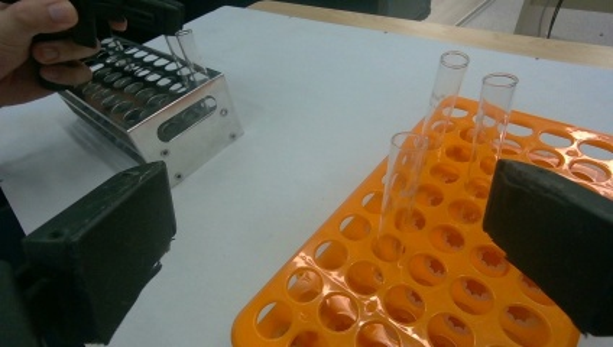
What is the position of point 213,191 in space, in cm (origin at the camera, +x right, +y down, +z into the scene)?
(-8.6, 1.7, 29.1)

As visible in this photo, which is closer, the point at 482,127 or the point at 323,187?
the point at 482,127

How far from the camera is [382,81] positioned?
1.246 ft

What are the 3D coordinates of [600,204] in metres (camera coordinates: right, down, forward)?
(0.058, 0.006, 0.062)

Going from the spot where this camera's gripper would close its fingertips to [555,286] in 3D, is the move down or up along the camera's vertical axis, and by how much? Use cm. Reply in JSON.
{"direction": "down", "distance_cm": 1.8}

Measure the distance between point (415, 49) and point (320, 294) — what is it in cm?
37.6

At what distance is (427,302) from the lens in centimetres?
14.7

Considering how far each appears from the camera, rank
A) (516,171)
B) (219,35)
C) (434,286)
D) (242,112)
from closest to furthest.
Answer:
(516,171) < (434,286) < (242,112) < (219,35)

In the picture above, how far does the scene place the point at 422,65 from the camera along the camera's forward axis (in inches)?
15.44

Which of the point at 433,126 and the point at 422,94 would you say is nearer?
the point at 433,126

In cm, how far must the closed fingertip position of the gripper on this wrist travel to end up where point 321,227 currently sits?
7.9

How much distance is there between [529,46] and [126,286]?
0.530m

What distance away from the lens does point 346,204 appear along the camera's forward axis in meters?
0.196

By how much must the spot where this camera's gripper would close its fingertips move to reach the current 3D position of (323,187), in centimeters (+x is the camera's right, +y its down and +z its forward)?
(0.6, 0.6, 16.2)

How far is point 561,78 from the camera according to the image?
12.97 inches

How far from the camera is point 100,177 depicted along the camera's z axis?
0.331 metres

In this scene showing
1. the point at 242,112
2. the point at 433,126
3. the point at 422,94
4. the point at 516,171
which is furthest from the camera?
the point at 242,112

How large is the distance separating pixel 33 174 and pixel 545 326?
0.469 m

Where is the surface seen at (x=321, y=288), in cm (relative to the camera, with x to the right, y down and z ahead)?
(0.8, 5.9, 16.1)

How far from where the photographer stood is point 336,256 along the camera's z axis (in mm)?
176

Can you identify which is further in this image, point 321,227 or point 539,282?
point 321,227

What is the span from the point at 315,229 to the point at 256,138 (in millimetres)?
138

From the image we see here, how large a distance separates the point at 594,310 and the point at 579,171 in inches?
6.68

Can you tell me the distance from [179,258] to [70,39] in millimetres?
210

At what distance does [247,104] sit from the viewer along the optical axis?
0.388 metres

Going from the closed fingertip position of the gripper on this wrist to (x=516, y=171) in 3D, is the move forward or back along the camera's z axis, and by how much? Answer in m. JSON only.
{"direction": "back", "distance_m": 0.037}

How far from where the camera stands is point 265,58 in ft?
1.548
